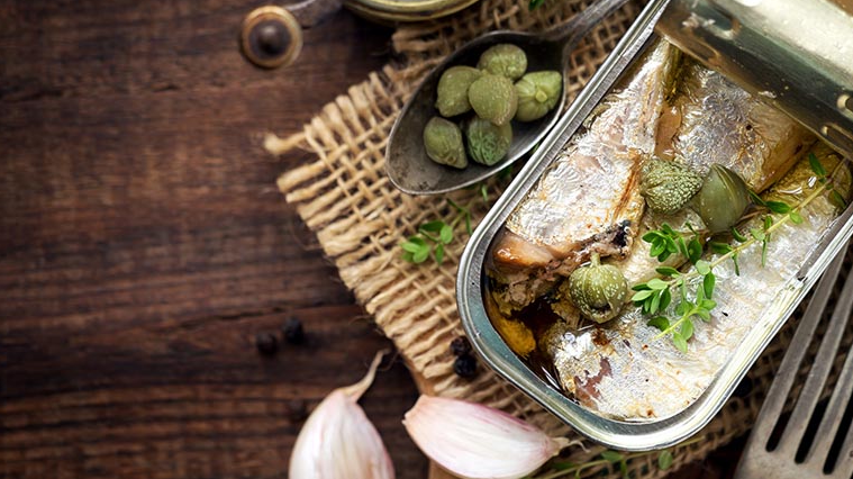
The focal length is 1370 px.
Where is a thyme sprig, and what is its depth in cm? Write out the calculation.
Pixel: (704, 269)
Opposite edges: (645, 314), (843, 163)
Size in pixels = sqrt((843 - 645)^2 + (314 - 163)^2) = 249 px
Actual size ≈ 5.0 cm
Distance from the camera = focal length * actual size / size in pixels = 1370 * 5.0 / 249 = 27.5 cm
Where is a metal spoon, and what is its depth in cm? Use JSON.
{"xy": [524, 135], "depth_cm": 30.8}
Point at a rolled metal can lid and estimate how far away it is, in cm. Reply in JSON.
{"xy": [805, 42], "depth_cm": 27.1}
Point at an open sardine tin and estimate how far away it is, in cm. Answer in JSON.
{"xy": [615, 155], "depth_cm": 28.6}
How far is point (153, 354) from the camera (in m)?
0.334
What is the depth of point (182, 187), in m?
0.330
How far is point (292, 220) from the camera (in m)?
0.329
